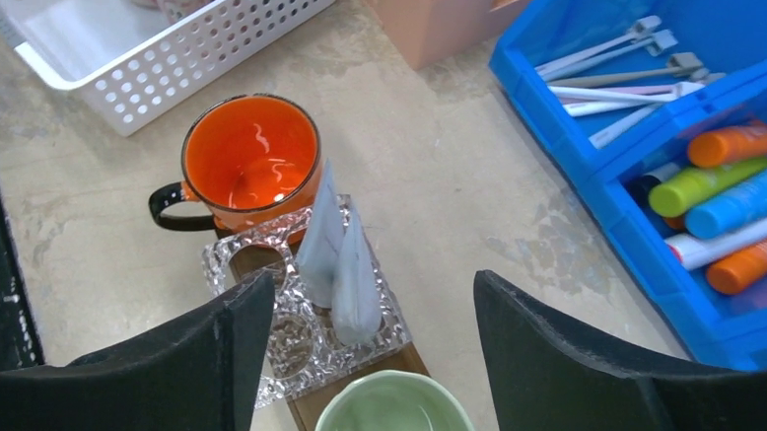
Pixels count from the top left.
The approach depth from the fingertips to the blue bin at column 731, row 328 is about 2.1 in.
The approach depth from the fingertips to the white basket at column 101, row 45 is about 13.3 in.
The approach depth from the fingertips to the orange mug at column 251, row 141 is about 7.0 in.
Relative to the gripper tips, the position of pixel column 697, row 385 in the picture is lower.
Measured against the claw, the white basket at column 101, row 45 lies left.
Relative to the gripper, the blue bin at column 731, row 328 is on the right.
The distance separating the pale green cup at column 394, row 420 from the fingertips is 6.1 in.
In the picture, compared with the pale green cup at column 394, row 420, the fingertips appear higher.
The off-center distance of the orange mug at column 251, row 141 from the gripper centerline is 3.7 in left.
